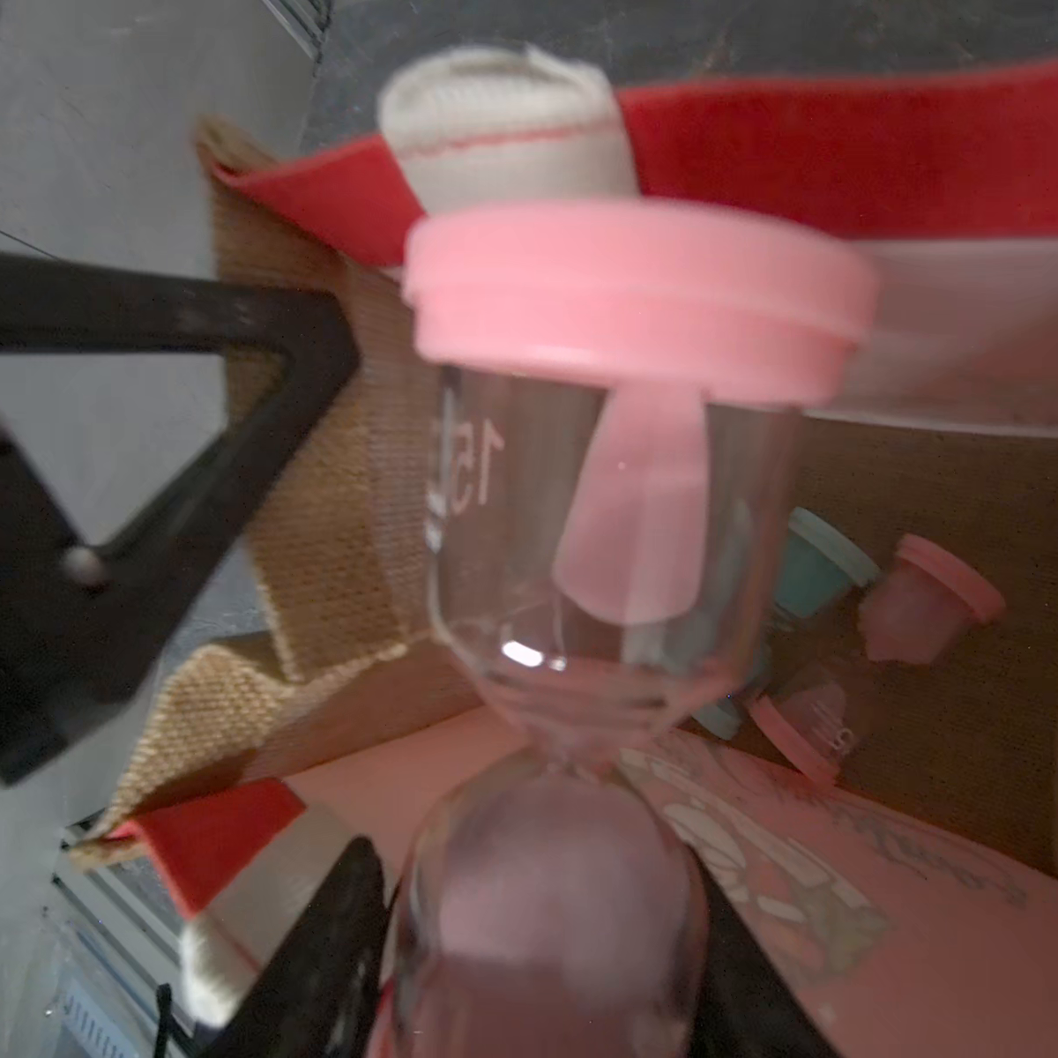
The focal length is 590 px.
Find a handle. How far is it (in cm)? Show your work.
Location: (504, 128)
Edge pixels: (382, 136), (620, 114)
Size in pixels = √((620 - 382)² + (136 - 114)²) = 239 px
Physical size ≈ 3.1 cm
Depth = focal length · physical size / size in pixels = 590 · 3.1 / 239 = 7.7 cm
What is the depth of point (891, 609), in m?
0.261
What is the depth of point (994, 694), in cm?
24.9
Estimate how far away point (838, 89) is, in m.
0.068
